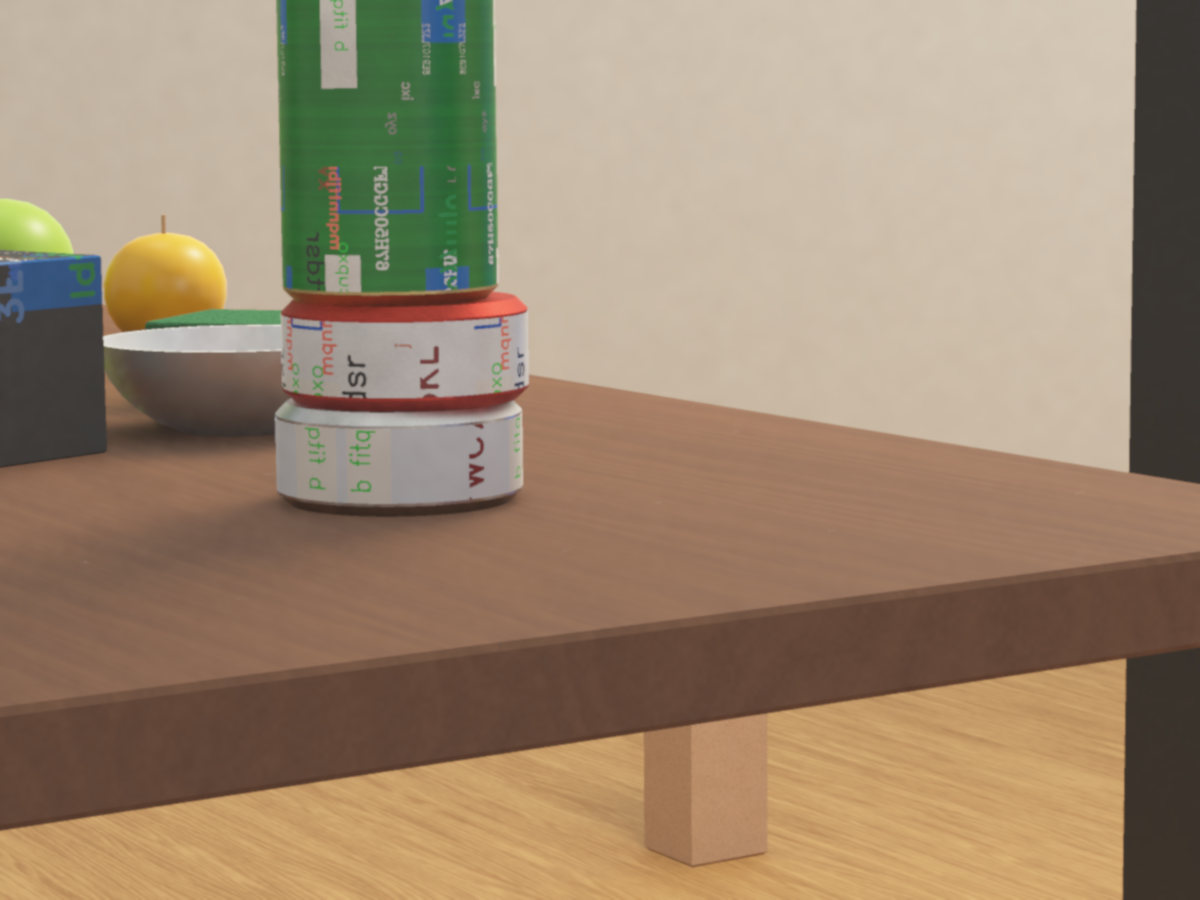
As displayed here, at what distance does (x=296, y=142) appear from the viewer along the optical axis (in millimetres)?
983

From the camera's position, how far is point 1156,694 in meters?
2.112

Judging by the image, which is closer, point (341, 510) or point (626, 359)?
point (341, 510)

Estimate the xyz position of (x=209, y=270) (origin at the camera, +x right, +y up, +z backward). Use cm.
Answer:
(-20.8, 9.6, -156.9)

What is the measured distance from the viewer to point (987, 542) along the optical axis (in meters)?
0.922

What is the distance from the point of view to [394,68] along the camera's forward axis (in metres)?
0.966

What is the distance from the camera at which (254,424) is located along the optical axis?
1.189 meters

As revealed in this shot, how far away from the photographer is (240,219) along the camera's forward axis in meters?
5.000

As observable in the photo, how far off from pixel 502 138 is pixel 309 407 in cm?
387.0

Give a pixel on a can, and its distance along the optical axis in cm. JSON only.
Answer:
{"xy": [405, 355], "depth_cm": 97.6}

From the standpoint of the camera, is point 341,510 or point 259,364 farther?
point 259,364

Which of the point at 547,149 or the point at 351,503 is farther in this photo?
the point at 547,149

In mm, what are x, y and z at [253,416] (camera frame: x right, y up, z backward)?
(-139, 13, -1183)

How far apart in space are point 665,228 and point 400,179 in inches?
149.95

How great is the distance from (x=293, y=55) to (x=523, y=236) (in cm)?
387.1

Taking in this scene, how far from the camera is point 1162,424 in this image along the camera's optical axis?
82.10 inches

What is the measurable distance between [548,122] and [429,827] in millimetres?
1675

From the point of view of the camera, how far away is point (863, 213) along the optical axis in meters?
4.662
